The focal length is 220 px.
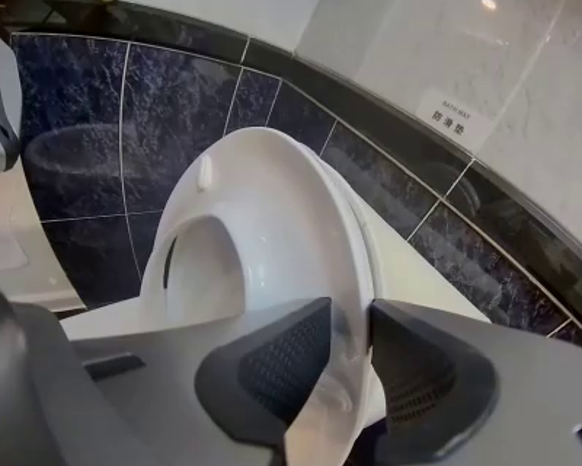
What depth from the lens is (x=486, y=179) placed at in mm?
180

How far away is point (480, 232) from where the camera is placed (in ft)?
0.658

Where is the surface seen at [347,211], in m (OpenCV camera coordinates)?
(0.029, -0.011, 0.114)

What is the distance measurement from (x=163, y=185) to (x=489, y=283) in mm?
684

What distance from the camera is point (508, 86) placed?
129mm

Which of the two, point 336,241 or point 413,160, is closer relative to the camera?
point 336,241

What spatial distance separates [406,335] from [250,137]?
0.151m

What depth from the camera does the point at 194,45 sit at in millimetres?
330

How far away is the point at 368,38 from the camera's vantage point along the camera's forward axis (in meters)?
0.257

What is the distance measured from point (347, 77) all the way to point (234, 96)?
0.269 meters

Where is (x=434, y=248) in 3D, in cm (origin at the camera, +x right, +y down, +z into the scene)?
(19.0, 2.7, 25.7)

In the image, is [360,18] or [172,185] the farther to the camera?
[172,185]

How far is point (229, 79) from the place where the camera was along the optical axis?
41.4 centimetres

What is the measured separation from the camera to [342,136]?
348 mm

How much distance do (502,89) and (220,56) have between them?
1.617 feet

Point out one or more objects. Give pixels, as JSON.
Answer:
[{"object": "seat", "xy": [265, 232]}]

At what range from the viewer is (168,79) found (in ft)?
1.185

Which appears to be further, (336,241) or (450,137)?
(450,137)
